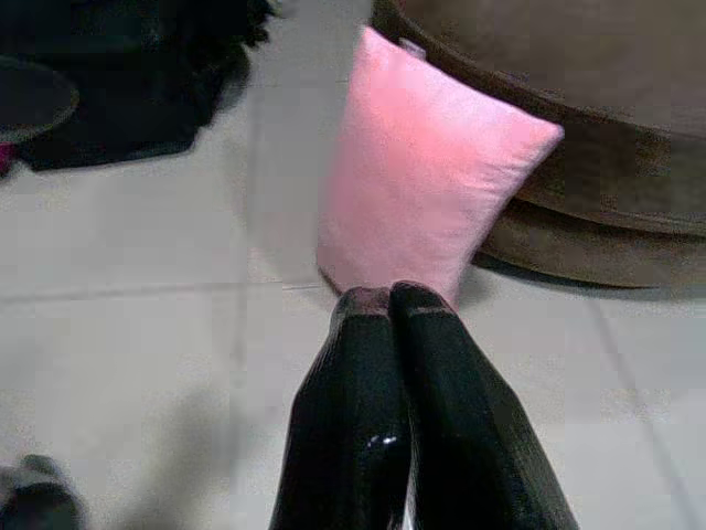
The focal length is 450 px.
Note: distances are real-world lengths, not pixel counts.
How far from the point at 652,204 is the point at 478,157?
235mm

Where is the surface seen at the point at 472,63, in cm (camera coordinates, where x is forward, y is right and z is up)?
(49.6, 13.2, 21.9)

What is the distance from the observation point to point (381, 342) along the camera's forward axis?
0.068 metres

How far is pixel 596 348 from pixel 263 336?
51.1cm

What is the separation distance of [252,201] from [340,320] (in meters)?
0.794

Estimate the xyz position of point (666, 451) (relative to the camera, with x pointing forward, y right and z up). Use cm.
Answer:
(59.1, 41.3, -25.0)

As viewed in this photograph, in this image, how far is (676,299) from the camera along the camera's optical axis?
0.750m

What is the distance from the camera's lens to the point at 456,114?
1.517ft

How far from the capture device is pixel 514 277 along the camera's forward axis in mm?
753

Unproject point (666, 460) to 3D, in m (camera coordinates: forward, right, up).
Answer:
(0.583, 0.407, -0.260)

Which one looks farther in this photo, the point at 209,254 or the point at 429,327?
the point at 209,254

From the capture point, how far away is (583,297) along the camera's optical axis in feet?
2.424

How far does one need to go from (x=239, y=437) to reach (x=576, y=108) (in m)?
0.563

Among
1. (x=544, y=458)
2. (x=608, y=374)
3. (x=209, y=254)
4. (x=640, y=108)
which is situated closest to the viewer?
(x=544, y=458)

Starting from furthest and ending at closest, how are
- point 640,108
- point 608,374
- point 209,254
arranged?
point 209,254 > point 608,374 > point 640,108

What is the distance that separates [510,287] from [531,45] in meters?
0.388

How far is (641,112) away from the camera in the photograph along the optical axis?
444 mm

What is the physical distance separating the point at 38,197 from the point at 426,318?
0.987 m

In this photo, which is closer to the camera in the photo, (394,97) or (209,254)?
(394,97)

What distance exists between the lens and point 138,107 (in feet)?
2.653

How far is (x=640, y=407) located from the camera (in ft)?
2.053

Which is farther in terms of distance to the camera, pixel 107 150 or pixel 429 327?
pixel 107 150

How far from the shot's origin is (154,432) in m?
0.598
